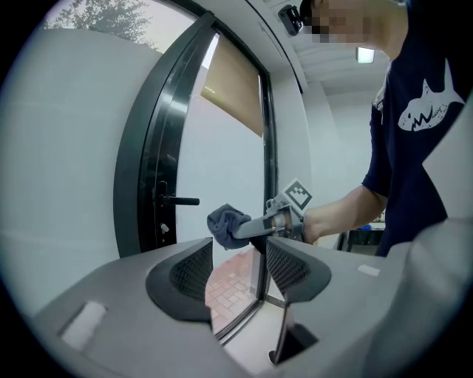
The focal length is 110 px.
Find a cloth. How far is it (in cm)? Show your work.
Location: (225, 222)
Edges: (220, 207), (244, 247)
Size in pixels = √((244 - 220)² + (247 - 207)²) = 47 px
Real size ≈ 9.5 cm
Depth = focal length × real size / size in pixels = 110 × 9.5 / 47 = 22.2 cm
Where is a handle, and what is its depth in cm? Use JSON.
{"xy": [177, 199], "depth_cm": 31.3}
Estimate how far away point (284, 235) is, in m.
0.21
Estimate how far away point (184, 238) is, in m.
0.38
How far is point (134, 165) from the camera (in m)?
0.22
